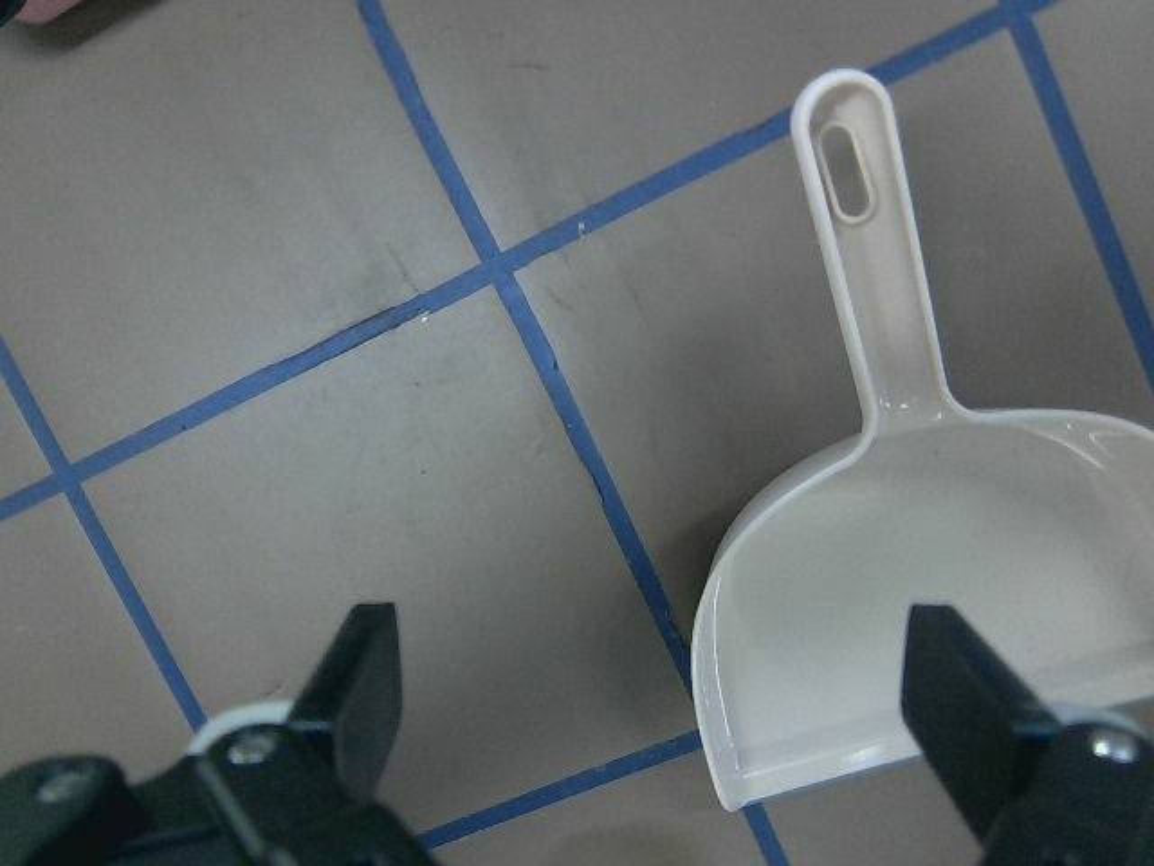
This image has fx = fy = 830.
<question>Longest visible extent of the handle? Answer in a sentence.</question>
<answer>At its longest, the handle measures roughly 15.2cm.</answer>
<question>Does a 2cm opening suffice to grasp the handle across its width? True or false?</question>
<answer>false</answer>
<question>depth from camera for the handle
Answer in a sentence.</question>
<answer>Along the camera's viewing axis, the handle is 35.2cm out.</answer>
